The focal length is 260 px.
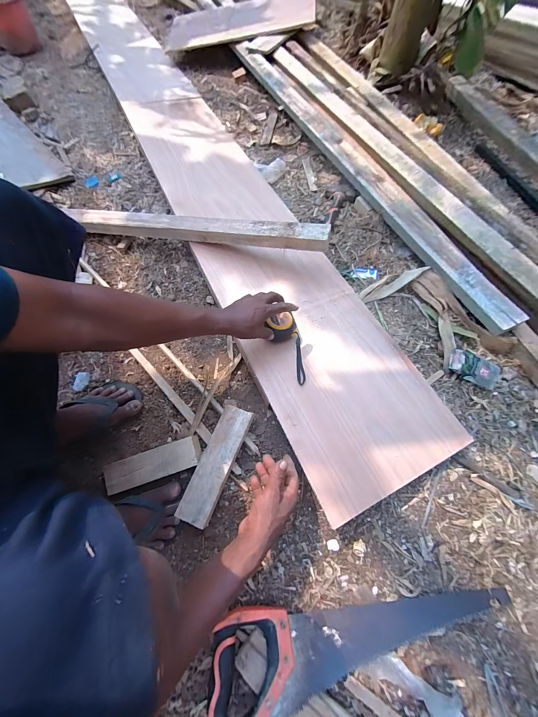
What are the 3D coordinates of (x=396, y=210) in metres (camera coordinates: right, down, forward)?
(0.362, -0.421, 0.732)

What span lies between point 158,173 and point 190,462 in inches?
37.45

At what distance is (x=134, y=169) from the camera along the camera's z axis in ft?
3.362

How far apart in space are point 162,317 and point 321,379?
34.9 cm

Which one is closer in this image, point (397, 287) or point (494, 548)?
point (494, 548)

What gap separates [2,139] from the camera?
110.4 cm

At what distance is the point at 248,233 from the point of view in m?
0.659

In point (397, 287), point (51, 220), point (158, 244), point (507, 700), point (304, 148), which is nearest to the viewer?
point (51, 220)

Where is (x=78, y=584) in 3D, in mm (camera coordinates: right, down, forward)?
(-97, 116, 132)

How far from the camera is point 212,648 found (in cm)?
41.7

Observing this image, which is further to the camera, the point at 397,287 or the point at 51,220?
the point at 397,287

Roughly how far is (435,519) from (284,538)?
30.3 cm

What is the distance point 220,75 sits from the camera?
1275mm

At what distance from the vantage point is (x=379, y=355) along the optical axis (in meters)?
0.599

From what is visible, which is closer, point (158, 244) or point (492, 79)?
point (158, 244)

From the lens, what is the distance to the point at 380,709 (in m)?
0.399

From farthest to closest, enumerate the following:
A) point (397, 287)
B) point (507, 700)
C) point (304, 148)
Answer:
point (304, 148) > point (397, 287) > point (507, 700)

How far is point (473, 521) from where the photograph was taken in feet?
1.644

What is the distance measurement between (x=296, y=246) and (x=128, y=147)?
1001 mm

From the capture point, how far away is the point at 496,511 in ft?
1.677

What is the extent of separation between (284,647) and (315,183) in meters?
1.190

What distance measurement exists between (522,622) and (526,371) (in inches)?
19.09

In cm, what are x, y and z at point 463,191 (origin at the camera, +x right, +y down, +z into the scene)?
(53.9, -46.2, 71.5)
